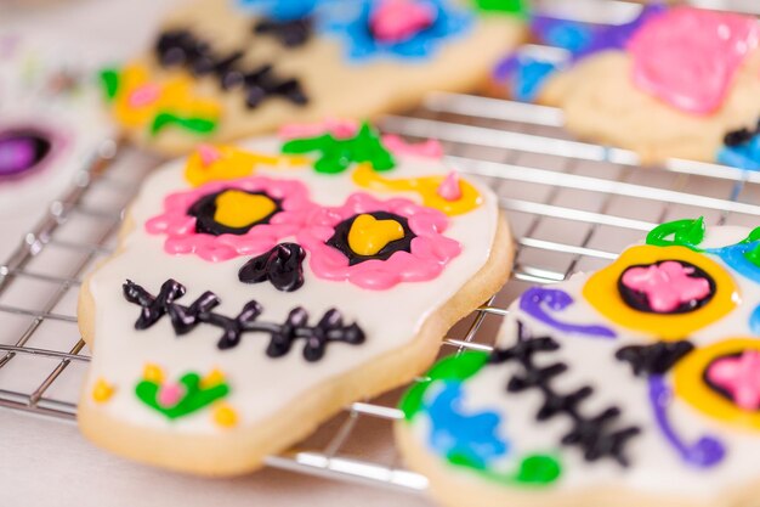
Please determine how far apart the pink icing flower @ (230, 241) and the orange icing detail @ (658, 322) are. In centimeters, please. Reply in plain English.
roughly 9.5 cm

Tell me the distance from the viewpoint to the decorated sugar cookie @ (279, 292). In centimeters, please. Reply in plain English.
Approximately 34.2 cm.

